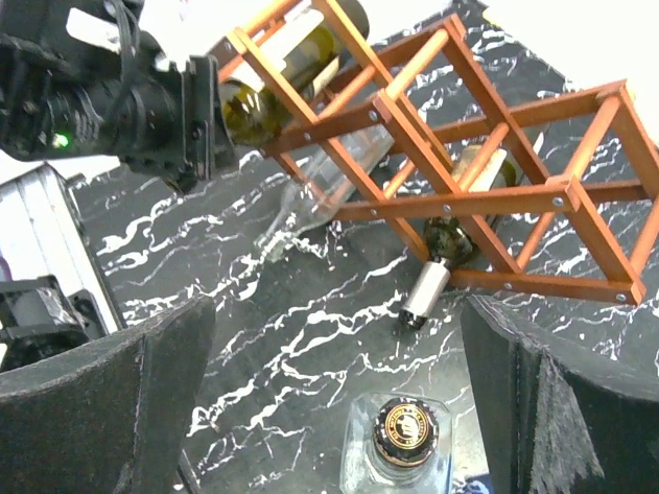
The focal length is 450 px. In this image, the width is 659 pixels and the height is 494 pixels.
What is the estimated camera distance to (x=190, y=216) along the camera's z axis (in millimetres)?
602

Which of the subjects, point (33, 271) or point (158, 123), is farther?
point (33, 271)

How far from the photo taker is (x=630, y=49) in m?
0.588

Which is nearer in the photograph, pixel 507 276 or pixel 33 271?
pixel 507 276

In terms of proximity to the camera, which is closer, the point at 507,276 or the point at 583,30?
the point at 507,276

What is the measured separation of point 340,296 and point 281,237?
3.94 inches

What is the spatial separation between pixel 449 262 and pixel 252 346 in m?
0.234

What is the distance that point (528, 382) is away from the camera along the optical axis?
92 millimetres

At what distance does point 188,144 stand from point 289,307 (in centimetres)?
23.4

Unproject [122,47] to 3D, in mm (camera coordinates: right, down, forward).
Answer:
(-119, -115, 271)

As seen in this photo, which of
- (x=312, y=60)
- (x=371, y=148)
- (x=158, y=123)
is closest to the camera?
(x=158, y=123)

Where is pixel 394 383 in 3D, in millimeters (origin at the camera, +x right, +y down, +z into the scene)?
(69, 144, 471)

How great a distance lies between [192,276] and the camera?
558 mm

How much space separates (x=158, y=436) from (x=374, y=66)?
16.99 inches

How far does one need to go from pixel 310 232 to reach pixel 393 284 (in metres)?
0.125

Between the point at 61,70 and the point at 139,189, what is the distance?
1.264 feet

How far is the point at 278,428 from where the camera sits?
46.1 centimetres

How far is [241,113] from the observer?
452 millimetres

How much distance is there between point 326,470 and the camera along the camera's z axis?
1.433ft

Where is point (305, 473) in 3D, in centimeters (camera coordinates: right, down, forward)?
(-2.3, 22.0, 43.8)

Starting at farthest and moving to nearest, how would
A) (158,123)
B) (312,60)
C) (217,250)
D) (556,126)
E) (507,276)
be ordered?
(556,126) → (217,250) → (312,60) → (507,276) → (158,123)

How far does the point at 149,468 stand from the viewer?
0.105m

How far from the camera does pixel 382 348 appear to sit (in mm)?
491
